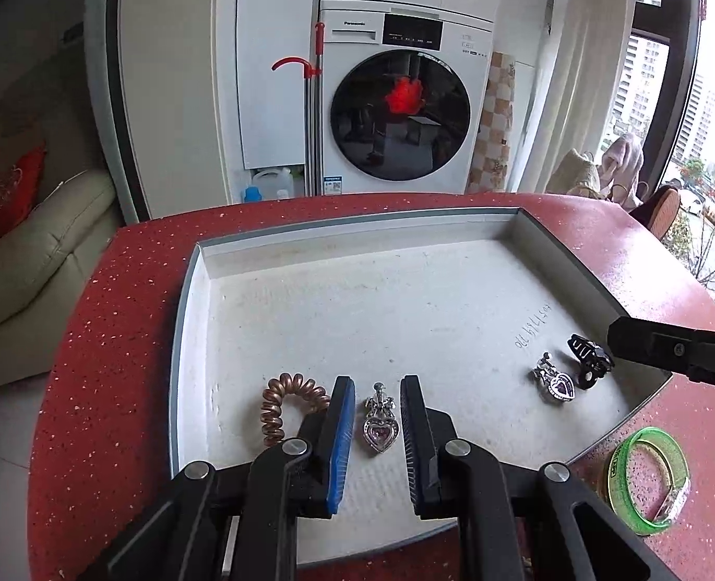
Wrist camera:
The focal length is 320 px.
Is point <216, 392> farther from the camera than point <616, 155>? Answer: no
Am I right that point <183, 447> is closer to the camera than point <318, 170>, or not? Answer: yes
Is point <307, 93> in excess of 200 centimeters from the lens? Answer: no
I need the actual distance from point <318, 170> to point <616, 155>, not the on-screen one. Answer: 85 centimeters
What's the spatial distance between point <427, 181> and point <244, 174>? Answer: 68 centimeters
